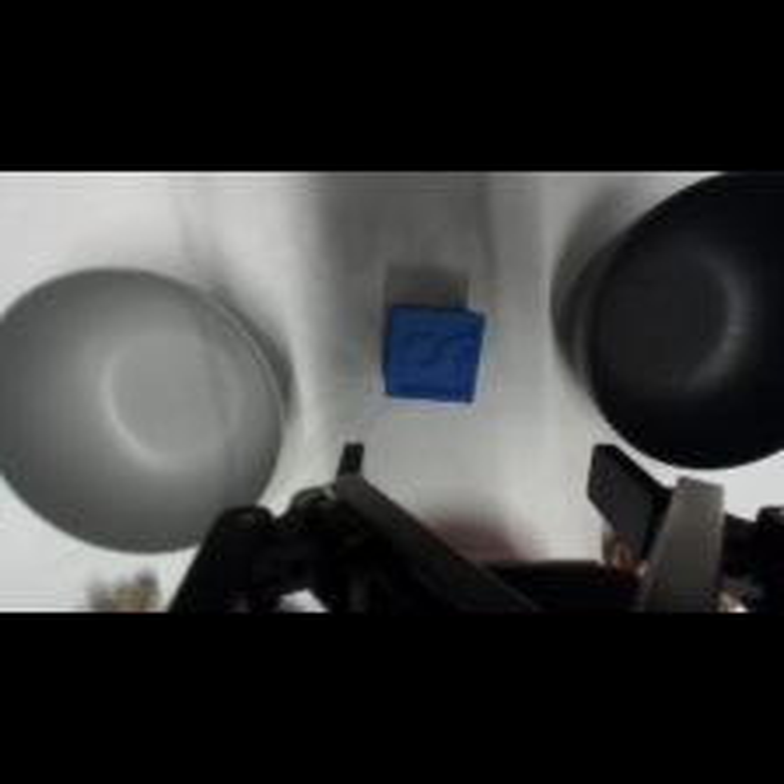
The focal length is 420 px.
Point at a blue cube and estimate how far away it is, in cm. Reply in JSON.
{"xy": [432, 355], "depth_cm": 25.9}
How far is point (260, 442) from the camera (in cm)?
29.7
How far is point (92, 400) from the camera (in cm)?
29.4
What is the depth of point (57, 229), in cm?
27.7
